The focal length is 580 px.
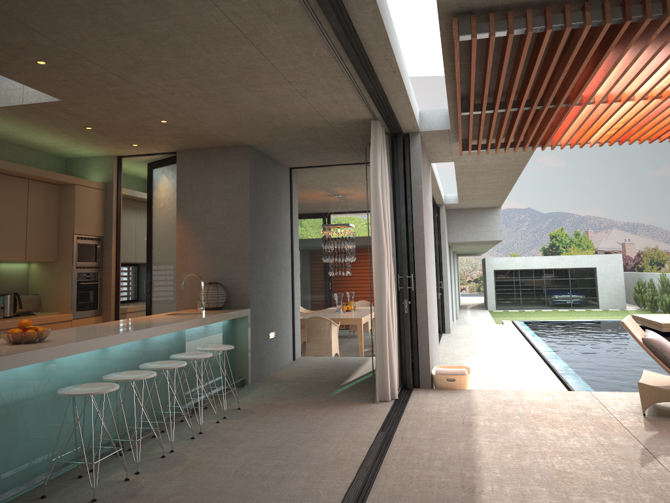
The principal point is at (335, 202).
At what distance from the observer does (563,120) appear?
5764 mm

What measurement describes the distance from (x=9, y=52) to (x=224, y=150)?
11.2ft

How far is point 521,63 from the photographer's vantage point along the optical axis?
409 centimetres

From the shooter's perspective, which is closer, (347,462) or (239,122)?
(347,462)

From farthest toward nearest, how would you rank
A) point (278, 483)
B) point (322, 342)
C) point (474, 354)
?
point (474, 354), point (322, 342), point (278, 483)

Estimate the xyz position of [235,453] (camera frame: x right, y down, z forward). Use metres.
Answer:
(-0.74, 1.87, 4.32)

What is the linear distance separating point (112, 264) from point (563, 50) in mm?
6015

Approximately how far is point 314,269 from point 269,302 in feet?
27.7

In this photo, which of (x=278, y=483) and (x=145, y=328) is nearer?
(x=278, y=483)

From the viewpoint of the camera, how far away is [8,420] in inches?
139

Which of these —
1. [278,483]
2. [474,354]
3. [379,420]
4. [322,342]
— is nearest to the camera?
[278,483]

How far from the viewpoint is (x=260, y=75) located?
477cm

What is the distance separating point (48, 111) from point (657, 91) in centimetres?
560

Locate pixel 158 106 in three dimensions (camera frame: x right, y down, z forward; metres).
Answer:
(-1.70, -0.93, 5.57)

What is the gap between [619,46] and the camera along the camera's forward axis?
399 centimetres

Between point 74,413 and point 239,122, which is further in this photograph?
point 239,122

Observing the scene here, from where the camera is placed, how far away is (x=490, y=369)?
30.6ft

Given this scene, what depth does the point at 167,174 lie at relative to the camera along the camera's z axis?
7.97 metres

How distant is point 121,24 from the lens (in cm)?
373

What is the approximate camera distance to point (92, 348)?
4096 mm

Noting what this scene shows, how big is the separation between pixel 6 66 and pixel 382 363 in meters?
4.30

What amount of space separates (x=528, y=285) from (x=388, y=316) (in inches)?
1045

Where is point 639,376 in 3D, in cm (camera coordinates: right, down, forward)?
(448, 255, 851)
